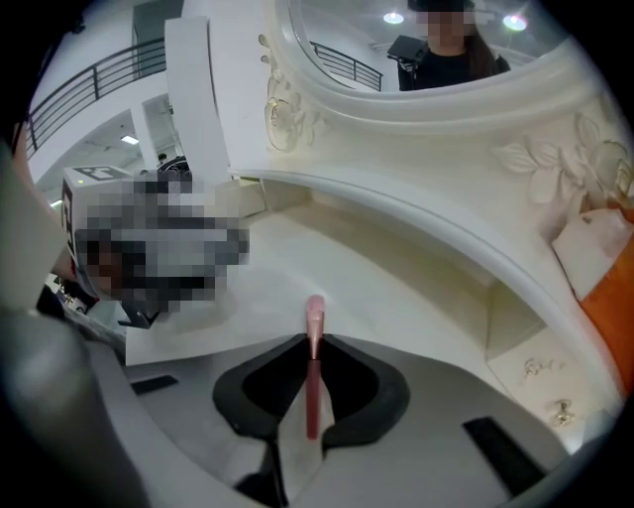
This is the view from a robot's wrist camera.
please estimate depth for pixel (397, 263)
[1] 170 mm
[2] 260 mm
1

Is pixel (378, 317) out past 300 mm from the camera?
[1] Yes
[2] No
2

Determine whether pixel (216, 297) or pixel (343, 160) is closer to the camera.
[1] pixel (216, 297)
[2] pixel (343, 160)
1

